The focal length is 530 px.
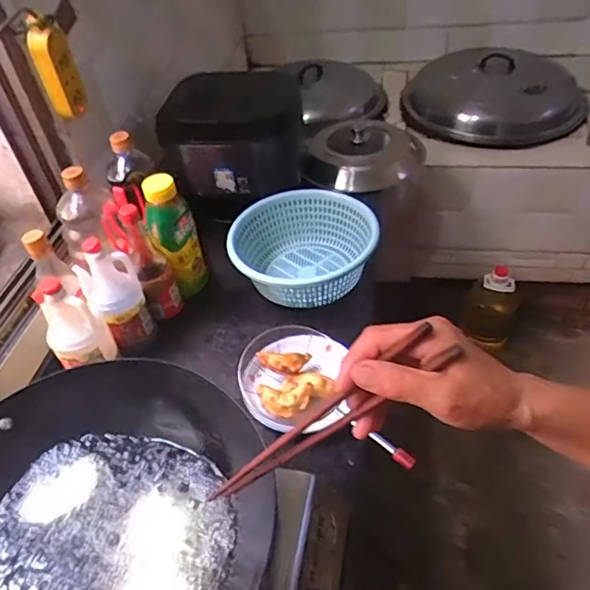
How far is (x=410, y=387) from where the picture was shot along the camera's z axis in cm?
34.7

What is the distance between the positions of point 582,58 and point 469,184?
85.8 cm

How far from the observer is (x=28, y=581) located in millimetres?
509

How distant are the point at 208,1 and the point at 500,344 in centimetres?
125.6

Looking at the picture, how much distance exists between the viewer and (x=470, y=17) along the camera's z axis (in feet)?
5.776

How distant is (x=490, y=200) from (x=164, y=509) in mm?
1257

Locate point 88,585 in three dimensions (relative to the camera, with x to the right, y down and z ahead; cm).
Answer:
(-19.6, 27.7, 50.1)

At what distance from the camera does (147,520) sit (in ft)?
1.793

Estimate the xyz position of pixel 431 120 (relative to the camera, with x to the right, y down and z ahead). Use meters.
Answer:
(0.397, -0.510, 1.551)

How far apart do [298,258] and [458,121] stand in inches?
29.50

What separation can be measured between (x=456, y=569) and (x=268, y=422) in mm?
890

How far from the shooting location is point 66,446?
24.26 inches

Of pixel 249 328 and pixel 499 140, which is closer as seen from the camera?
pixel 249 328

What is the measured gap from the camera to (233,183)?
114.7cm

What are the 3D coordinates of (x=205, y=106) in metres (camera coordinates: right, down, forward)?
(-0.185, -0.391, 1.110)

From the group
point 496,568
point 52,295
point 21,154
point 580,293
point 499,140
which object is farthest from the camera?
point 580,293

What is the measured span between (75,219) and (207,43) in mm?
752

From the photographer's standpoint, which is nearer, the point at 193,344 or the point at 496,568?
the point at 193,344

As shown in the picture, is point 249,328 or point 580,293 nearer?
point 249,328

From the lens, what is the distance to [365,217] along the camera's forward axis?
101.2 centimetres

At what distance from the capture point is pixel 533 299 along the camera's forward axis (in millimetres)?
1700

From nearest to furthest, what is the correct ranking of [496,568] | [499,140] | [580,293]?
[496,568] < [499,140] < [580,293]

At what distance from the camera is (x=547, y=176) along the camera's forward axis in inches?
55.48
